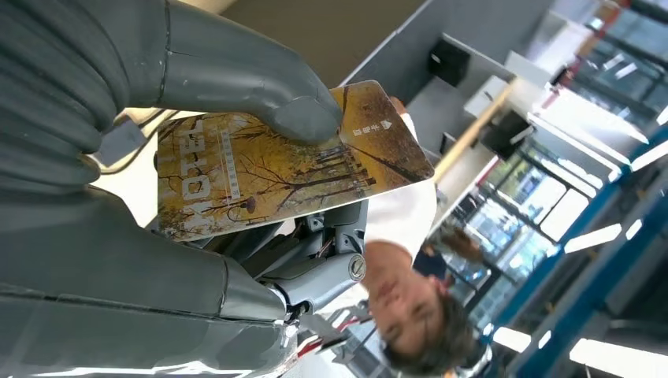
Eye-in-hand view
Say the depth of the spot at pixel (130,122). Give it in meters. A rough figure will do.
Approx. 0.46 metres.
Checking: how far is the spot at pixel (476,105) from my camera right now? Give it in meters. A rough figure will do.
Approx. 2.98 metres.
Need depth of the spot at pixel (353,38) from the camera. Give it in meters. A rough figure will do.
Approx. 0.38 metres.
